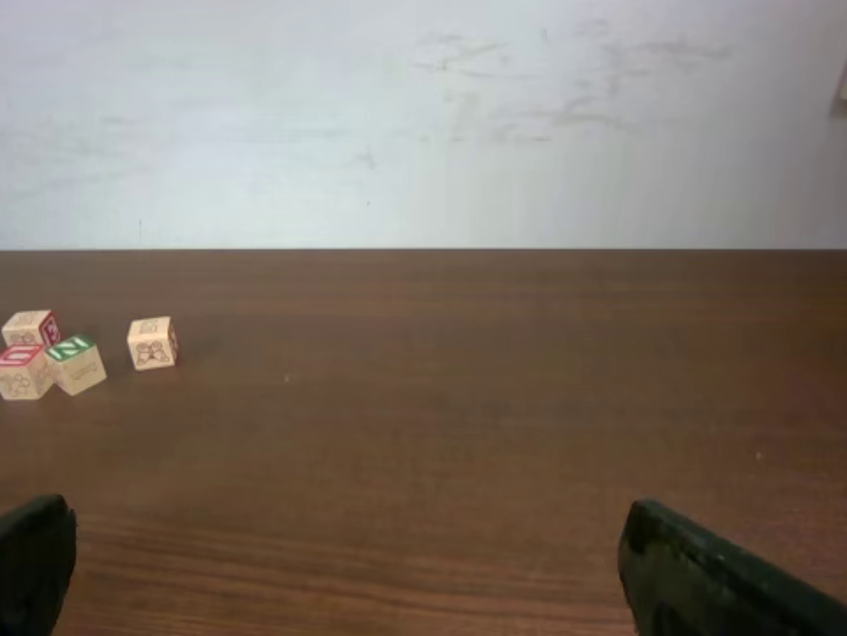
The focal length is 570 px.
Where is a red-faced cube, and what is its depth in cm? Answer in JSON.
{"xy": [22, 371], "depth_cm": 41.1}
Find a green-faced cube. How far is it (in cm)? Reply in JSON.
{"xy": [73, 355], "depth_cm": 41.8}
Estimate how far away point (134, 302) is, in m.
0.553
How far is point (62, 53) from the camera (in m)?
0.574
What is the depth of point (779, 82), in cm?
50.2
